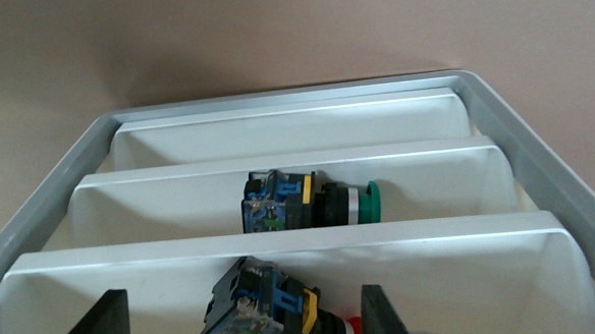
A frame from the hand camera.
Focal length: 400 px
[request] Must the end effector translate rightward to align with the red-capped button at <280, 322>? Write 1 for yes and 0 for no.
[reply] 1
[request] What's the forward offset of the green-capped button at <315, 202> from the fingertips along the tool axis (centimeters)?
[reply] around 5.5 centimeters
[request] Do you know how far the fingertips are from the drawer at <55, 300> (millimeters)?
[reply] around 102 millimeters
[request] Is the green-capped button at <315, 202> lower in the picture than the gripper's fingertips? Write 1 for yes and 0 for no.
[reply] 0
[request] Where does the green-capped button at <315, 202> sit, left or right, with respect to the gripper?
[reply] right
